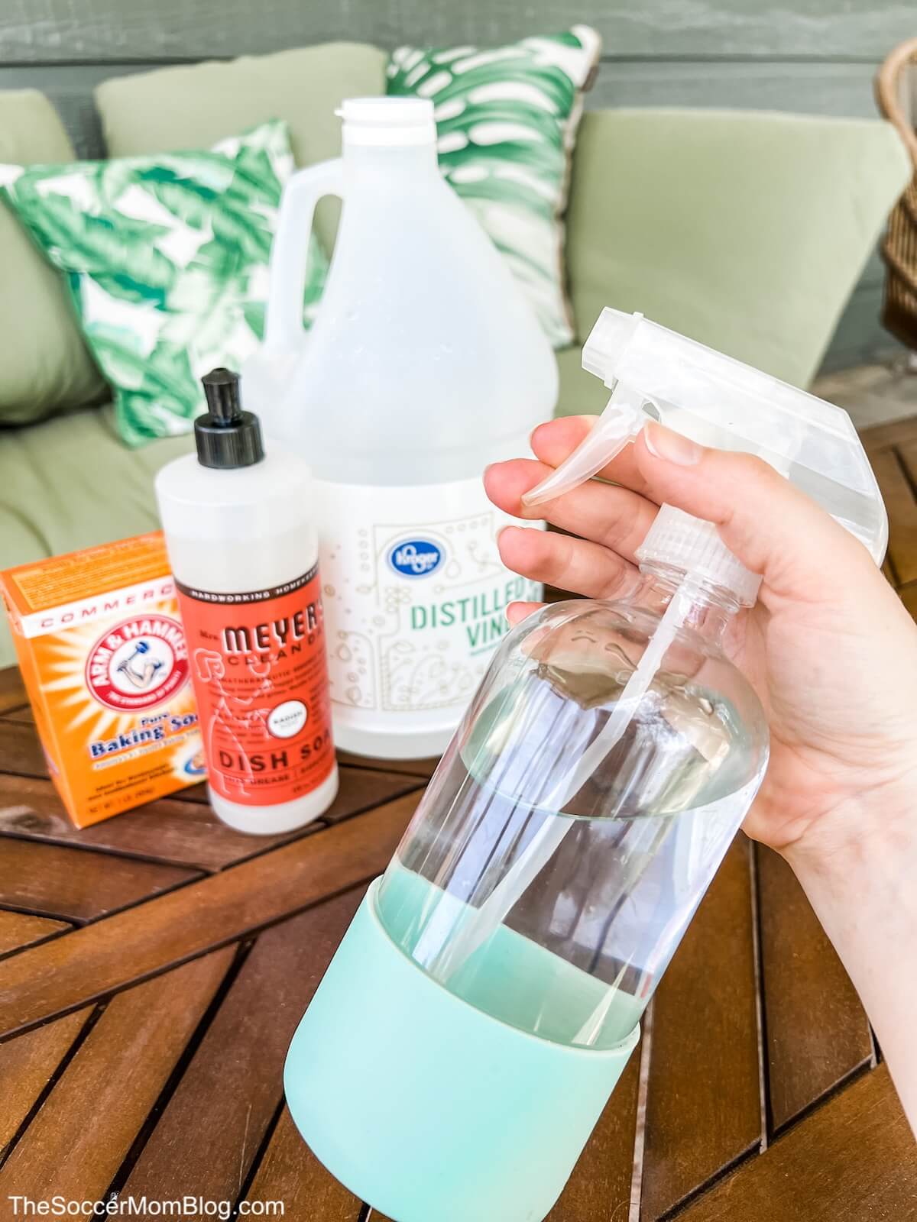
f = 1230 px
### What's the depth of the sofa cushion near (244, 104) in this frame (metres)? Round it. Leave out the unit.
1.6

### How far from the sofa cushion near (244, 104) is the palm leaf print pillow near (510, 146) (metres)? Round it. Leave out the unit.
0.3

